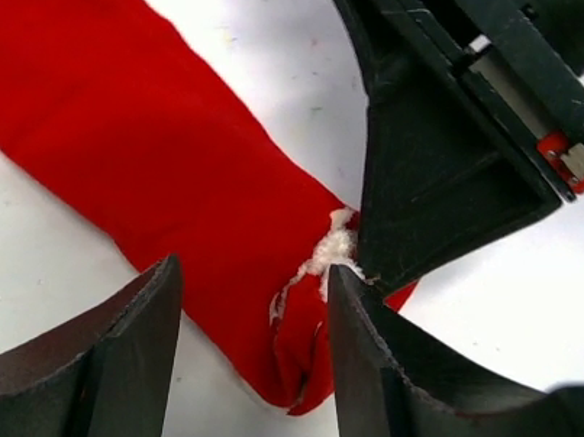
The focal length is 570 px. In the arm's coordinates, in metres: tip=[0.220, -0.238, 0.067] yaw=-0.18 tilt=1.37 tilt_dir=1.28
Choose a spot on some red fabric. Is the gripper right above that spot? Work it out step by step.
Red fabric: at (12, 16)
Where the gripper would land: (188, 320)
Offset right in the image ≈ -0.075 m
Offset up in the image ≈ 0.094 m
Image right, in the arm's axes = (cos(yaw), sin(yaw)) = (cos(-0.18), sin(-0.18)) = (0.984, -0.179)
Image up, in the arm's axes = (-sin(yaw), cos(yaw)) = (0.179, 0.984)
Move = offset right × image right + offset up × image up = -0.075 × (0.984, -0.179) + 0.094 × (0.179, 0.984) = (-0.057, 0.106) m
New position = tip + move = (0.220, -0.238) + (-0.057, 0.106) = (0.163, -0.132) m
Length of the move = √((-0.057)² + 0.106²) = 0.120 m
Lined up (within 0.02 m)? 0.120 ≥ 0.02, so no
